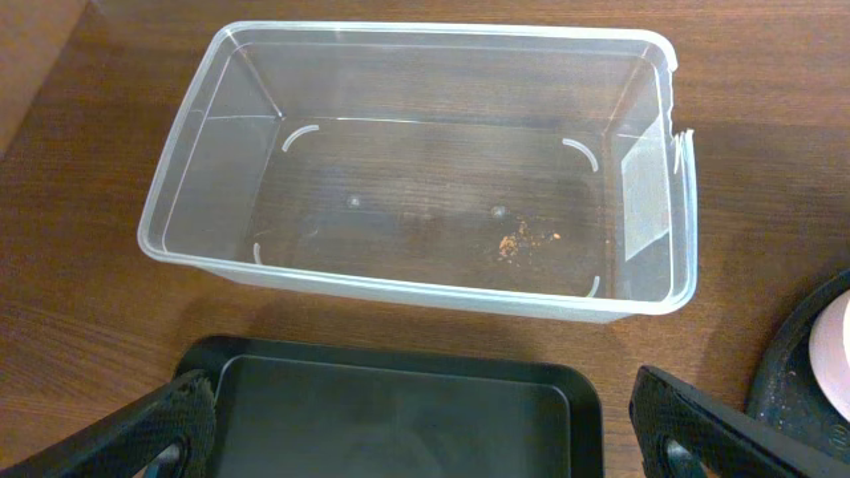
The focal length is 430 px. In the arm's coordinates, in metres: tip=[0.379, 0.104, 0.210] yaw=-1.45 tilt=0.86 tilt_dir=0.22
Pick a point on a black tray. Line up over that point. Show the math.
Black tray: at (332, 412)
Spot straight below the gripper: (459, 413)
Offset right in the image ≈ -0.089 m
Offset up in the image ≈ 0.000 m
Image right, in the arm's axes = (cos(yaw), sin(yaw)) = (cos(-1.45), sin(-1.45)) = (0.121, -0.993)
Image up, in the arm's axes = (-sin(yaw), cos(yaw)) = (0.993, 0.121)
Move = offset right × image right + offset up × image up = -0.089 × (0.121, -0.993) + 0.000 × (0.993, 0.121) = (-0.011, 0.088) m
New position = tip + move = (0.379, 0.104) + (-0.011, 0.088) = (0.368, 0.192) m
Distance to move = √((-0.011)² + 0.088²) = 0.089 m
Lined up before moving (within 0.02 m)? 0.089 ≥ 0.02, so no
